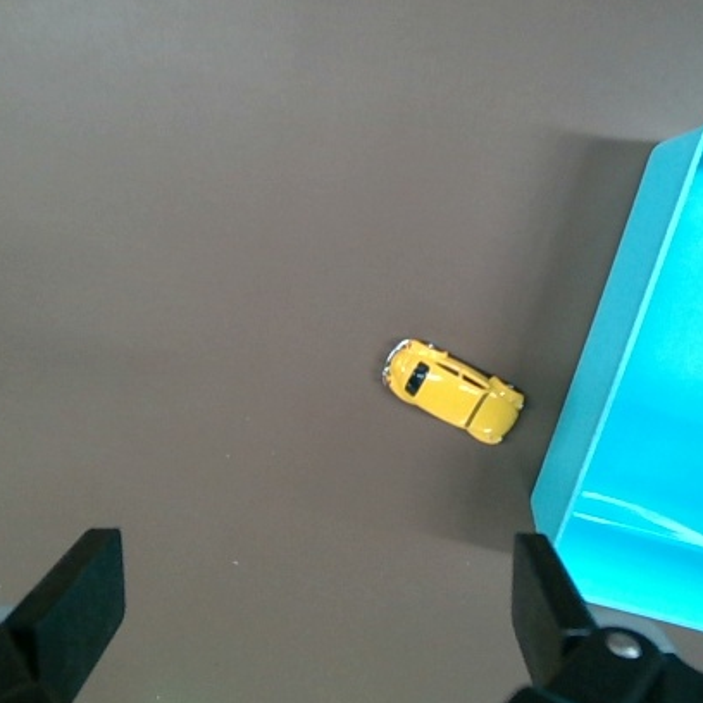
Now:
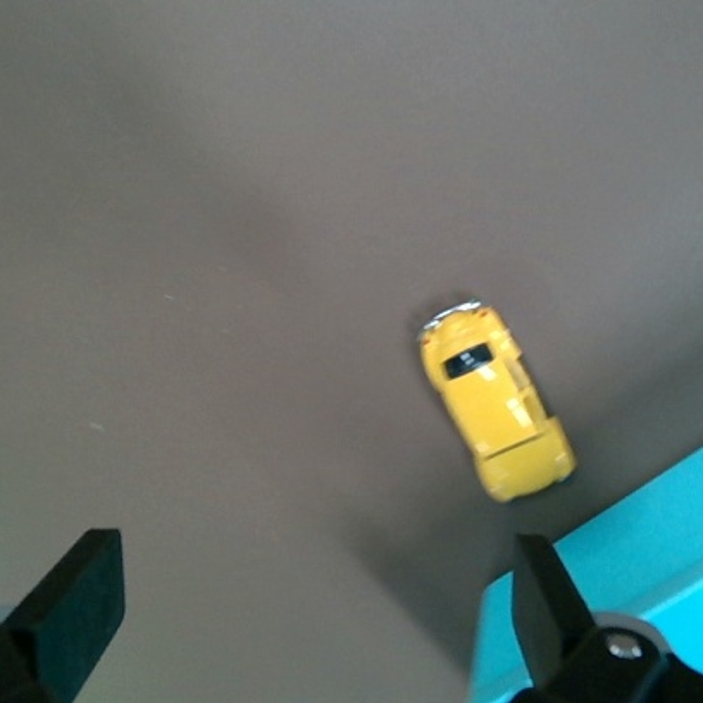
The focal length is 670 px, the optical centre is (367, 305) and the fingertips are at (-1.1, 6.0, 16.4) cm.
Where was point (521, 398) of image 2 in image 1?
[462, 379]
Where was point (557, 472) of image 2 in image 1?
[516, 406]
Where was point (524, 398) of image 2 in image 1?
[464, 378]
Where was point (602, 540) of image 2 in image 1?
[569, 422]
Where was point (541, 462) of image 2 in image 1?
[502, 407]
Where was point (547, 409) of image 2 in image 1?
[484, 373]
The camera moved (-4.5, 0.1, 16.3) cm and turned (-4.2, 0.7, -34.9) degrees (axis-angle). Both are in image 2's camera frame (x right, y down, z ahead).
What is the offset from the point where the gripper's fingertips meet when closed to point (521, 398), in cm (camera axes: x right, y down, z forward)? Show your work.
Match in image 1: (462, 379)
Lens distortion: small
Without the rotation = (462, 379) rotated by (4.2, -0.7, 34.9) degrees = (409, 371)
Parallax in x = 409 − 521 = -112 px
Pixels from centre = 409 − 367 = 42 px
Depth = (focal length × move right − pixels from centre × move ahead) ÷ parallax = (670 × (-4.5) − 42 × 16.3) ÷ (-112) = (-3015 − 684.6) ÷ (-112) = -3699.6 ÷ (-112) = 33.0 cm
Right of the camera = (x − centre x) × depth ÷ focal length = (521 − 367) × 33.0 ÷ 670 = 7.6 cm
Down from the camera = (y − centre y) × depth ÷ focal length = (398 − 305) × 33.0 ÷ 670 = 4.6 cm
Offset = (right, down, depth) − fingertips = (7.6, 4.6, 33.0) − (-1.1, 6.0, 16.4) = (8.7, -1.4, 16.6) cm
Between the fingers? no
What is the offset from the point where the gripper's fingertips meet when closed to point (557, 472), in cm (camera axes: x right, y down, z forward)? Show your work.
Match in image 1: (516, 406)
Lens distortion: small
Without the rotation = (516, 406) rotated by (4.2, -0.7, 34.9) degrees = (437, 422)
Parallax in x = 437 − 557 = -120 px
Pixels from centre = 437 − 367 = 70 px
Depth = (focal length × move right − pixels from centre × move ahead) ÷ parallax = (670 × (-4.5) − 70 × 16.3) ÷ (-120) = (-3015 − 1141) ÷ (-120) = -4156 ÷ (-120) = 34.6 cm
Right of the camera = (x − centre x) × depth ÷ focal length = (557 − 367) × 34.6 ÷ 670 = 9.8 cm
Down from the camera = (y − centre y) × depth ÷ focal length = (472 − 305) × 34.6 ÷ 670 = 8.6 cm
Offset = (right, down, depth) − fingertips = (9.8, 8.6, 34.6) − (-1.1, 6.0, 16.4) = (10.9, 2.6, 18.2) cm
Between the fingers? no
